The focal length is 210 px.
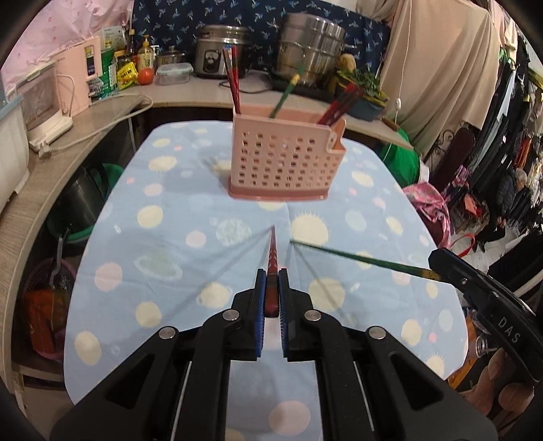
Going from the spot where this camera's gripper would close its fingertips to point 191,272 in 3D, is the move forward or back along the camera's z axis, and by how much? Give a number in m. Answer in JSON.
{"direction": "forward", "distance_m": 0.118}

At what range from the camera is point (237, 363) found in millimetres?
189

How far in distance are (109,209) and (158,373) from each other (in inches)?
13.62

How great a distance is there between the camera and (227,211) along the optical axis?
0.327 meters

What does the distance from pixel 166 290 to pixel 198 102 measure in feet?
1.806

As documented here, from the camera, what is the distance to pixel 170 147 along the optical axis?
0.419 m

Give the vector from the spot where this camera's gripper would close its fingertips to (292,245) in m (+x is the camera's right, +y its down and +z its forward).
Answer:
(0.031, 0.003, 0.177)

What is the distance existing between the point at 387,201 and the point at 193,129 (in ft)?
1.694

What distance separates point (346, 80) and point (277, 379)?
2.975ft

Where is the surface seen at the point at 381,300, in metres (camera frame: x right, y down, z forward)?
(0.165, 0.122, 0.267)

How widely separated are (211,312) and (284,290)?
16.6cm

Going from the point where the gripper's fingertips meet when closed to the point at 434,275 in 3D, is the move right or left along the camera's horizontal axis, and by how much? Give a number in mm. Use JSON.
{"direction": "right", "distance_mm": 129}

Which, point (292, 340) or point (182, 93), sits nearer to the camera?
point (292, 340)

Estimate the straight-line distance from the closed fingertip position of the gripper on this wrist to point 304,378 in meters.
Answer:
0.161

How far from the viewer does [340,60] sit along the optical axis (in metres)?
0.728

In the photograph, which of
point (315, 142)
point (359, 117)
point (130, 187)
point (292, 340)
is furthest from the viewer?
point (359, 117)

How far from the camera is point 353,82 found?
0.629 m

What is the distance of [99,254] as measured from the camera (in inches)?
8.92

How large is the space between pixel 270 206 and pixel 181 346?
0.972ft

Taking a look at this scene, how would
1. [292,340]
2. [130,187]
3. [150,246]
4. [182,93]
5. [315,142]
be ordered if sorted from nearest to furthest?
[292,340]
[150,246]
[315,142]
[130,187]
[182,93]

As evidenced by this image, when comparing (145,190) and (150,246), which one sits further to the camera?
(145,190)

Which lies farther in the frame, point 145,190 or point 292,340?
point 145,190

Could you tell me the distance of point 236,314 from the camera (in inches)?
3.04

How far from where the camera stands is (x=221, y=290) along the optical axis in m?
0.243

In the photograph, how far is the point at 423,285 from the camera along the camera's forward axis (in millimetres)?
295

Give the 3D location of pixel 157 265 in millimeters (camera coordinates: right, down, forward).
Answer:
(-153, 60, 243)

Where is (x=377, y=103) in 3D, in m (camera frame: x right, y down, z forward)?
(0.415, -0.458, 0.654)
